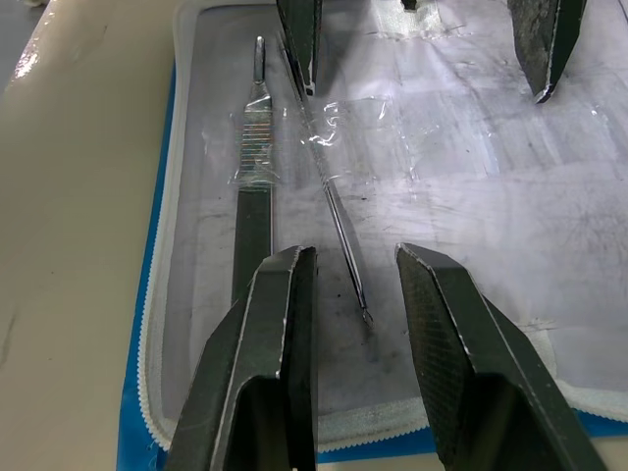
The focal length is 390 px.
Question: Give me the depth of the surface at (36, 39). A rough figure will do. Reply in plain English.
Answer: I'd say 16 cm.

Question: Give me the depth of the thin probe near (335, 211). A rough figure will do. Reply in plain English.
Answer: I'd say 12 cm.

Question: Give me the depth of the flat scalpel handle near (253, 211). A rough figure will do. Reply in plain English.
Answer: I'd say 12 cm.

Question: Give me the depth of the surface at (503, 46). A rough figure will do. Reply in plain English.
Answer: I'd say 15 cm.

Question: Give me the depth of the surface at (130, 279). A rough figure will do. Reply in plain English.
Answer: I'd say 11 cm.

